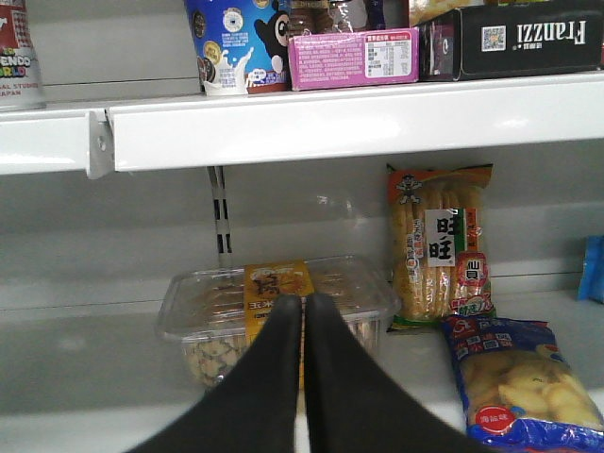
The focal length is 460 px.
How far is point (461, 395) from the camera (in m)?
0.44
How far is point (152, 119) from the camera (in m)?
0.22
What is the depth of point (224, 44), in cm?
33.5
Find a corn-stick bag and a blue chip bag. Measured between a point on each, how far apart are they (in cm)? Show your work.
Corn-stick bag: at (441, 280), depth ≈ 57.5 cm
Blue chip bag: at (525, 401), depth ≈ 39.5 cm
Gap across the image ≈ 7.7 cm
Depth gap = 57.5 - 39.5 = 18.0 cm
Distance = sqrt(gap across the image^2 + depth gap^2) = sqrt(7.7^2 + 18.0^2) = 19.6 cm
